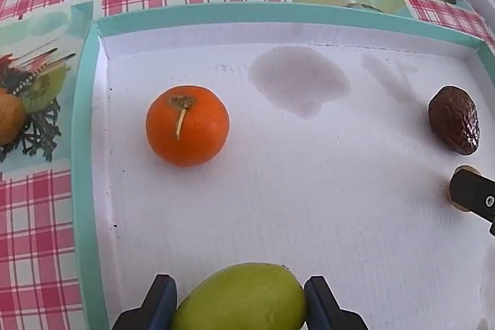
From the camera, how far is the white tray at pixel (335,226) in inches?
6.0

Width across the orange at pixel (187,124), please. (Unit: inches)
1.4

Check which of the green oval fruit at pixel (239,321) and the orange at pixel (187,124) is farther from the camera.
orange

